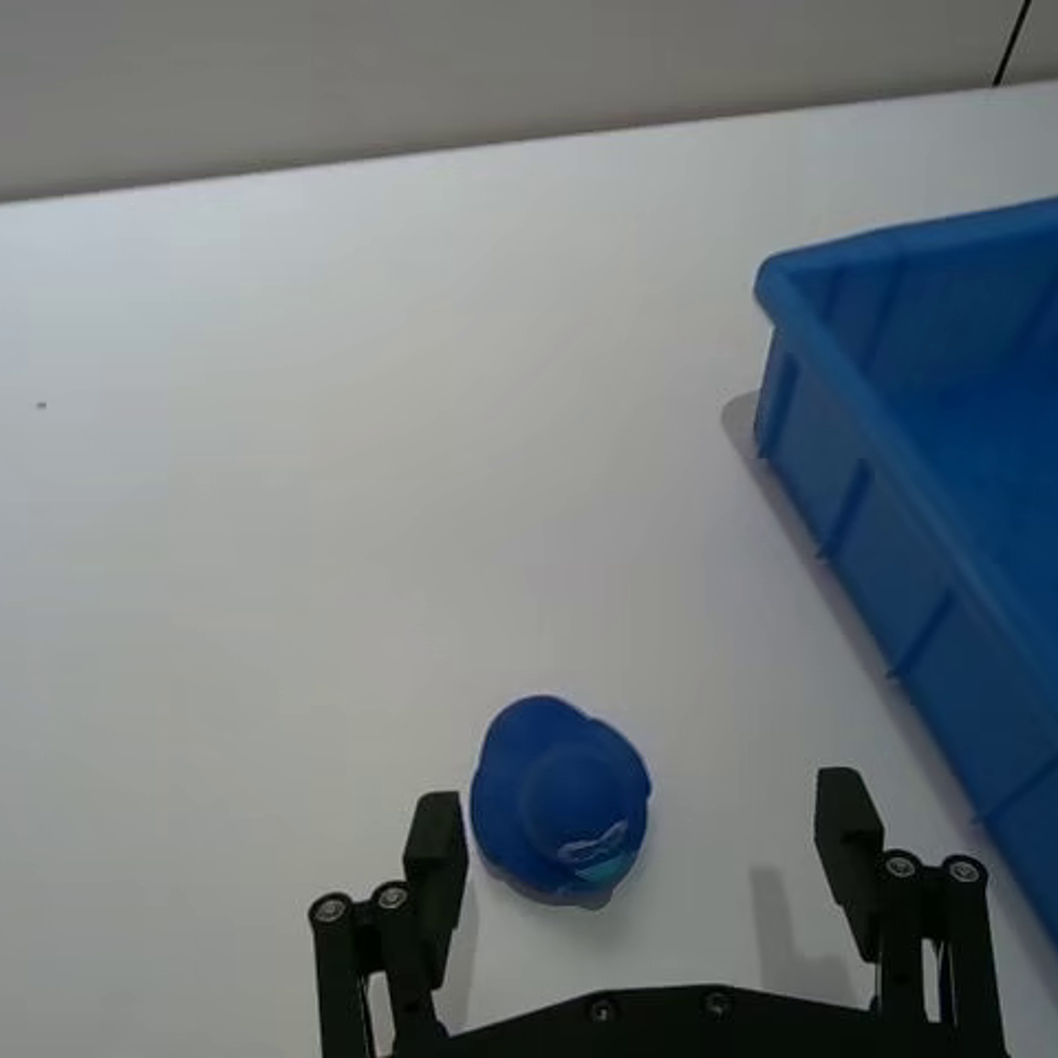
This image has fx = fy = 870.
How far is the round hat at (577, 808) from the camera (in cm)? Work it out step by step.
Physical span ≈ 4.6 cm
Edges: (472, 773), (643, 831)
Apparent span = √((643 − 472)² + (831 − 773)²) = 181 px
Distance = focal length × physical span / apparent span = 870 × 4.6 / 181 = 22.1 cm
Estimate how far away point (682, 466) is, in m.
0.31
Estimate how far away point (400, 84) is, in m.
0.40
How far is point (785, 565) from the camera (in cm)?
28.7
